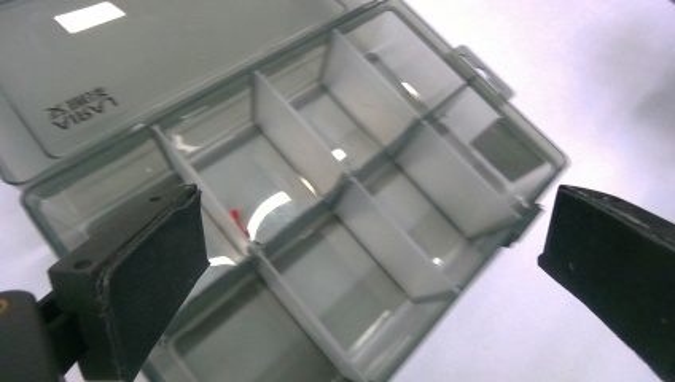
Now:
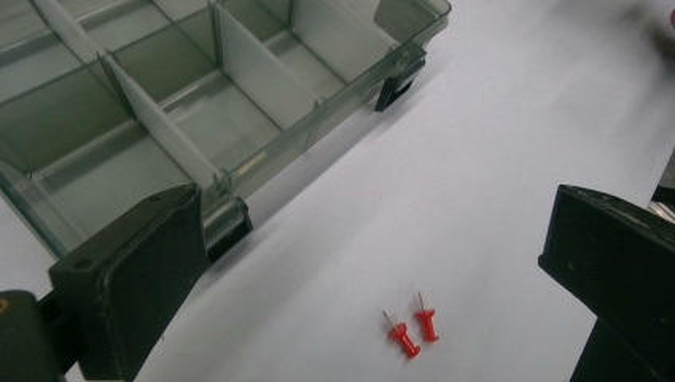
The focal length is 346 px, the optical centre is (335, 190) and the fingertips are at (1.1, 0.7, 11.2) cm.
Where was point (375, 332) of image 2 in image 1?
out of view
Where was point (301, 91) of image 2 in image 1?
[431, 272]
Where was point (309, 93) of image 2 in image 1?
[441, 277]
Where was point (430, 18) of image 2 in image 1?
[538, 160]
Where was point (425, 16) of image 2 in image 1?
[533, 157]
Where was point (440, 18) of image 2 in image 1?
[557, 172]
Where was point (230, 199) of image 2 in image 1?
out of view
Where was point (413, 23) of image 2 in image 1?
[517, 159]
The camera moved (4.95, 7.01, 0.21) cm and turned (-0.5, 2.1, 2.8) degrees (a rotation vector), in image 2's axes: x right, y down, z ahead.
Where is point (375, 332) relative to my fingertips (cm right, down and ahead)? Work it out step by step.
Match in image 1: out of view, so can't triangulate
Depth by eye ≈ 14.9 cm
Right of the camera = (x - centre x) * depth / focal length = (375 - 335) * 14.9 / 346 = 1.7 cm
Down from the camera = (y - centre y) * depth / focal length = (332 - 190) * 14.9 / 346 = 6.1 cm
Offset = (right, down, depth) - fingertips = (1.7, 6.1, 14.9) - (1.1, 0.7, 11.2) = (0.6, 5.4, 3.7) cm
Would the fingertips close on that exact spot? no
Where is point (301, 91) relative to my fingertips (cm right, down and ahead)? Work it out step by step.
Match in image 1: (431, 272)
Lens distortion: small
With the camera's turn undone = (431, 272) rotated by (0.5, -2.1, -2.8) degrees = (421, 264)
Shift in y = 264 - 91 = 173 px
Pixels from centre = 264 - 190 = 74 px
Depth = (focal length * move down - pixels from centre * move ahead) / shift = (346 * 7.01 - 74 * 0.21) / 173 = (2425.46 - 15.54) / 173 = 2409.92 / 173 = 13.9 cm
Right of the camera = (x - centre x) * depth / focal length = (301 - 335) * 13.9 / 346 = -1.4 cm
Down from the camera = (y - centre y) * depth / focal length = (91 - 190) * 13.9 / 346 = -4.0 cm
Offset = (right, down, depth) - fingertips = (-1.4, -4.0, 13.9) - (1.1, 0.7, 11.2) = (-2.5, -4.7, 2.7) cm
Would the fingertips close on that exact spot? no
